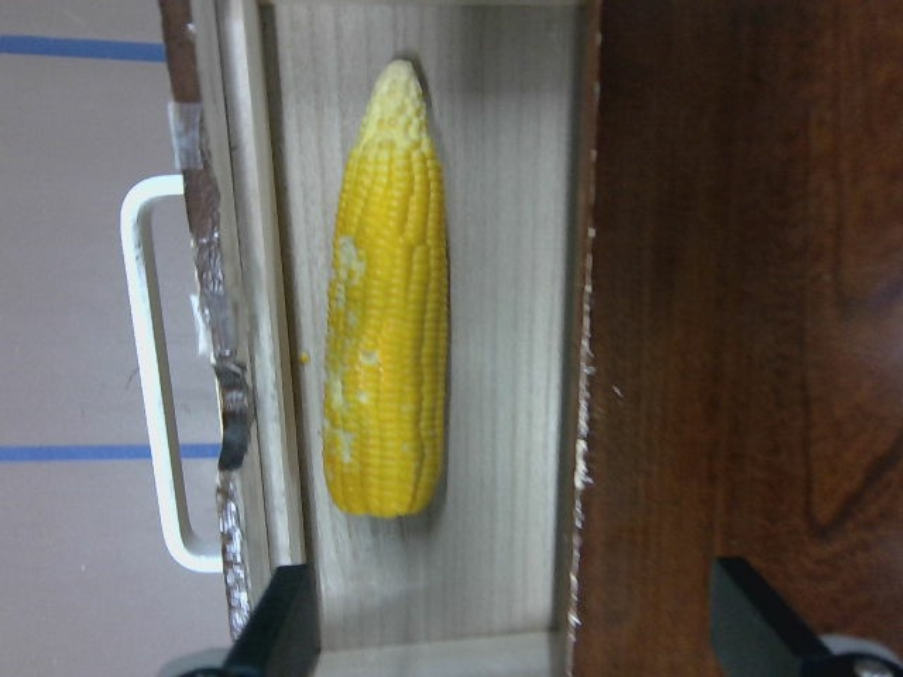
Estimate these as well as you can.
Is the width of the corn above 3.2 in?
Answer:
no
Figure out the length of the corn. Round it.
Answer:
Approximately 7 in.
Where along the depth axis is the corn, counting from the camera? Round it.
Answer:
9 in.
